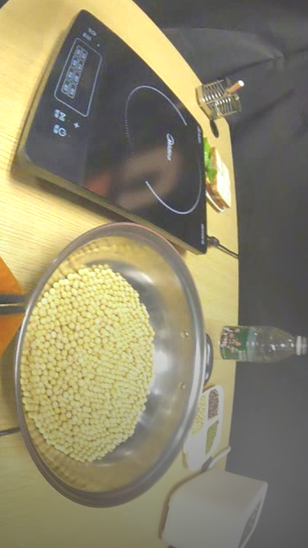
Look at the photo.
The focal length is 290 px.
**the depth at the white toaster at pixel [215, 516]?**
approximately 323mm

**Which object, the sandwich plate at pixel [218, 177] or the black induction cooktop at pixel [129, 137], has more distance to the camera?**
the sandwich plate

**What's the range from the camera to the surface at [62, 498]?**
approximately 213mm

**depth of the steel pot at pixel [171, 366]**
approximately 334mm

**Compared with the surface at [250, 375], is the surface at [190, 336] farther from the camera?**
no

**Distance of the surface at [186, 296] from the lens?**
approximately 324mm

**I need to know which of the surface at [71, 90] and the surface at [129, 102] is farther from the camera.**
the surface at [129, 102]

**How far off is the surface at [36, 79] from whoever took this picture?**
approximately 224mm

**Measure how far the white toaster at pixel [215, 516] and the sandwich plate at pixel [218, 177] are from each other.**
approximately 624mm

